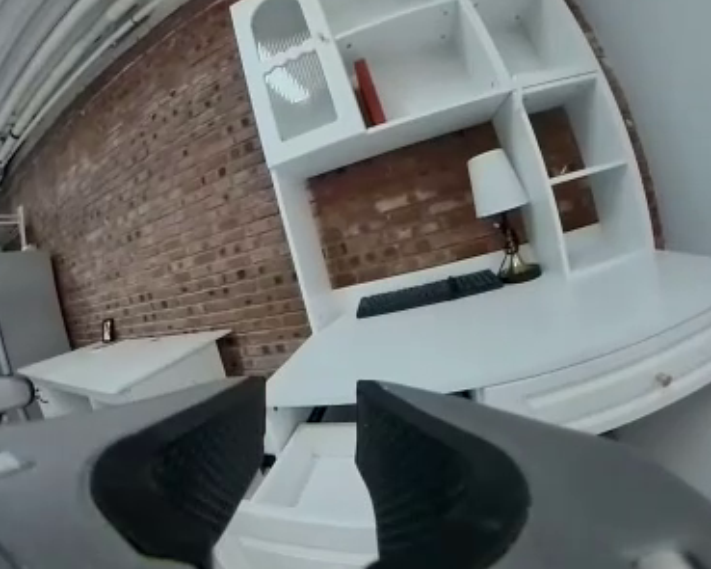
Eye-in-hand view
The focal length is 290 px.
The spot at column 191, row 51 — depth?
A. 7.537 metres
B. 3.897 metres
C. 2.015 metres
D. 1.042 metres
D. 1.042 metres
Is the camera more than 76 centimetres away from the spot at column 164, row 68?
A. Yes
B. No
A. Yes
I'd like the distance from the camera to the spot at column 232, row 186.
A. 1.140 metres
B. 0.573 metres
A. 1.140 metres
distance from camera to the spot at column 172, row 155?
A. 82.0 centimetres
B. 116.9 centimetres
B. 116.9 centimetres
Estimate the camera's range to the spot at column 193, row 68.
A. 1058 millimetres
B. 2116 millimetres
A. 1058 millimetres
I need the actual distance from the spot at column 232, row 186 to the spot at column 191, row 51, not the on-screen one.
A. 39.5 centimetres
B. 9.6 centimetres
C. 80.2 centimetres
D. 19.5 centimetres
C. 80.2 centimetres
